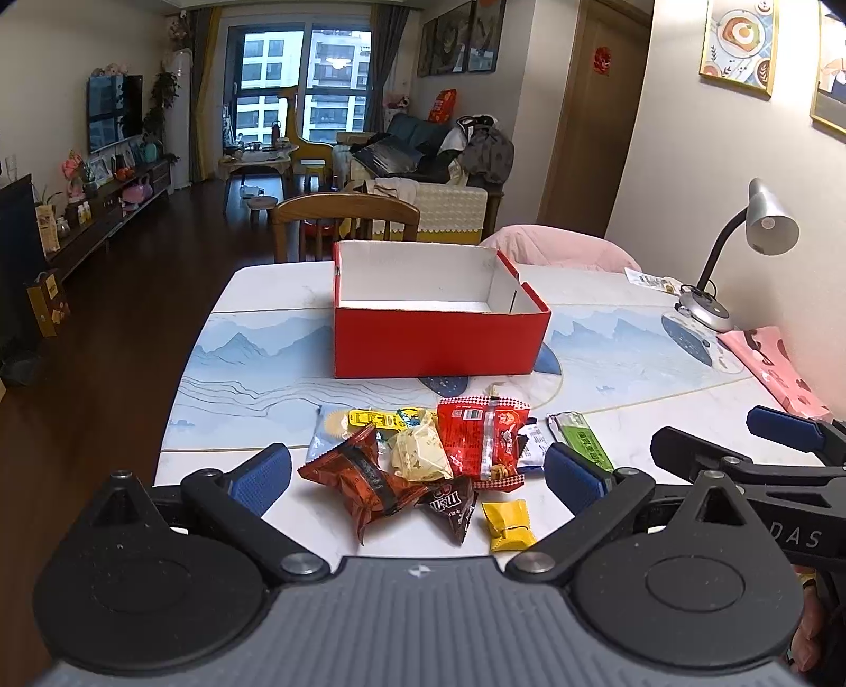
What would you say the width of the snacks is? Roughly is fine.
0.05 m

Which is further into the scene, the snacks or the red box?
the red box

